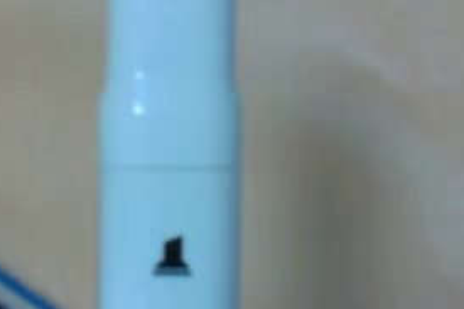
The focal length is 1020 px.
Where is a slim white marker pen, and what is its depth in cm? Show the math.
Pixel: (169, 105)
Edges: (102, 193), (239, 195)
Size in pixels = √((239 - 102)² + (195 - 193)²) = 137 px
Real size ≈ 1.4 cm
Depth = focal length × real size / size in pixels = 1020 × 1.4 / 137 = 10.4 cm
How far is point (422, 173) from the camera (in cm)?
23.8
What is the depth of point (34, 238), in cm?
24.2
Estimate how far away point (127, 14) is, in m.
0.103
